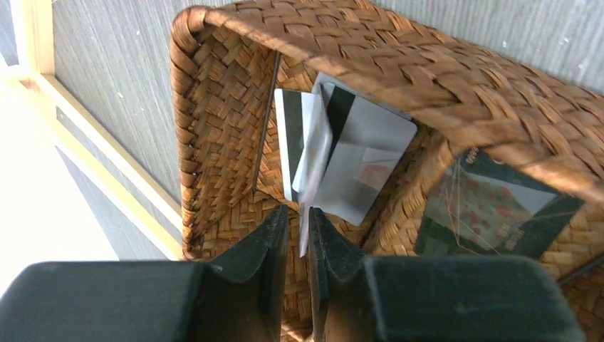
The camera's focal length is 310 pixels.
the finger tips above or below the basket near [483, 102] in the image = below
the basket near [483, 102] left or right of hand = right
